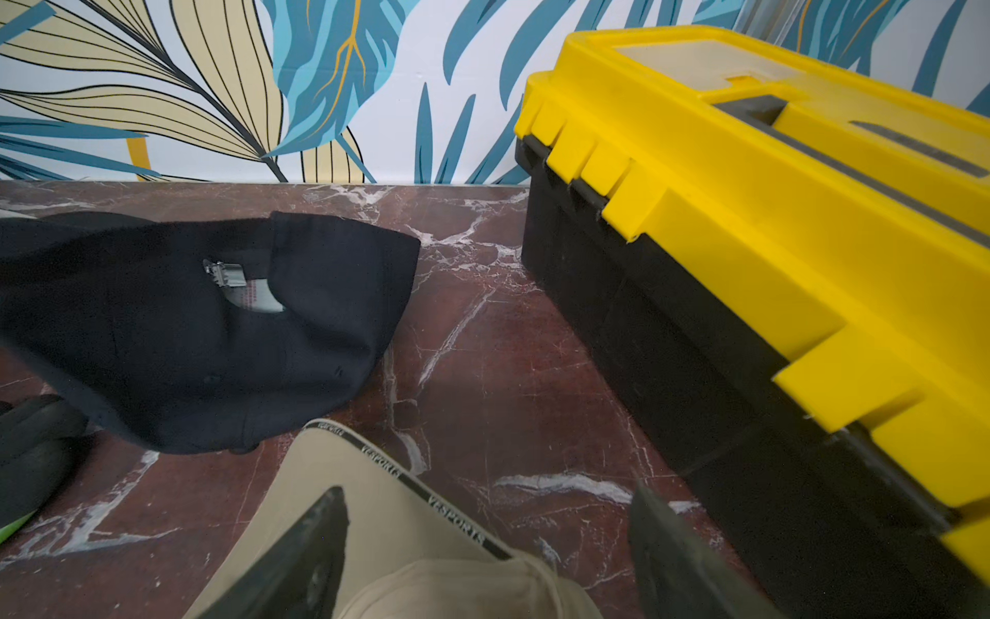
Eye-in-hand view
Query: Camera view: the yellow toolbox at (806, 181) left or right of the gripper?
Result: Right.
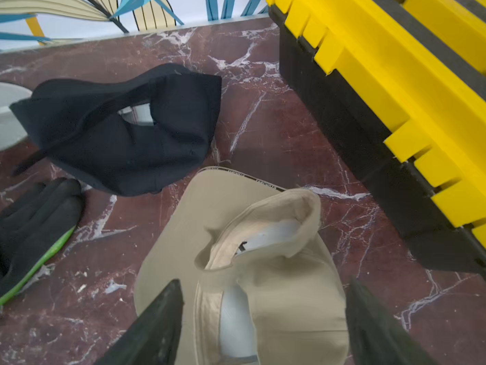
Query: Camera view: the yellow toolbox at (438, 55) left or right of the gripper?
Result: Right.
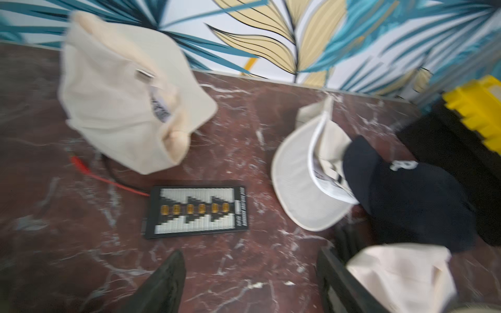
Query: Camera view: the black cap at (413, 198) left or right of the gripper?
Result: Right.
